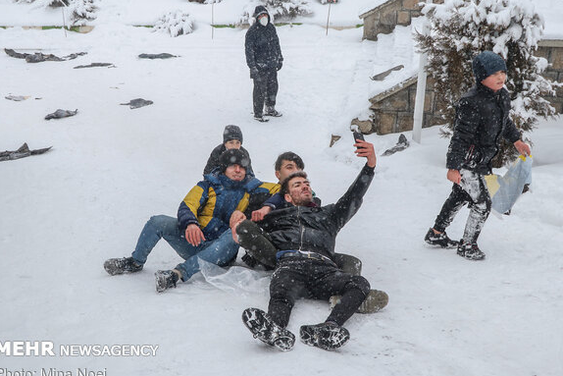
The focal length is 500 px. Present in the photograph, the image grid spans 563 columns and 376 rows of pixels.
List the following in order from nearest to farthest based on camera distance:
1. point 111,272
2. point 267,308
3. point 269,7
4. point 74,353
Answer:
point 74,353
point 267,308
point 111,272
point 269,7

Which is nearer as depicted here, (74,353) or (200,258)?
(74,353)

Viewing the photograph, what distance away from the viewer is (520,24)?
5.95 meters

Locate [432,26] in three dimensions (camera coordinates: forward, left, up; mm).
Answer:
(6725, -2000, 2149)

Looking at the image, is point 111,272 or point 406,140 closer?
point 111,272

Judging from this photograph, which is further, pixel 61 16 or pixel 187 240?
pixel 61 16

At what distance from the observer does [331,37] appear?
1447cm

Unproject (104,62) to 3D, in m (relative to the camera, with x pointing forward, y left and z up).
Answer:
(13.70, 4.82, 3.41)

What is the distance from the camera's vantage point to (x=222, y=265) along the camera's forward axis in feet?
13.7

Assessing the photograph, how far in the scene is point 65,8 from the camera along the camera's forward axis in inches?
688

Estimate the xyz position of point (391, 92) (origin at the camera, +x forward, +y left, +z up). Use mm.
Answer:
(7998, -1746, 1505)

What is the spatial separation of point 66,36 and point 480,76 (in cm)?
1558

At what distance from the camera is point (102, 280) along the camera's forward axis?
421 cm

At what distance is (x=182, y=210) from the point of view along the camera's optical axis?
13.6 feet

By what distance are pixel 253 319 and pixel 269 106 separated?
24.6 ft

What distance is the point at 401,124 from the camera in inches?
321

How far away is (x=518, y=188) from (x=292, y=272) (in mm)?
2333

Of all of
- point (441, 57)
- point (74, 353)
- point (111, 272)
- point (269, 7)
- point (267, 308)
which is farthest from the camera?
point (269, 7)

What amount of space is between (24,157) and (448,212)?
6310 millimetres

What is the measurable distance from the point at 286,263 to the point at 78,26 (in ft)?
53.8

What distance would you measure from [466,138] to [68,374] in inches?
138

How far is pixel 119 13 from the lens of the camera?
17950mm

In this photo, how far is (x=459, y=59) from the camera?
6283 millimetres
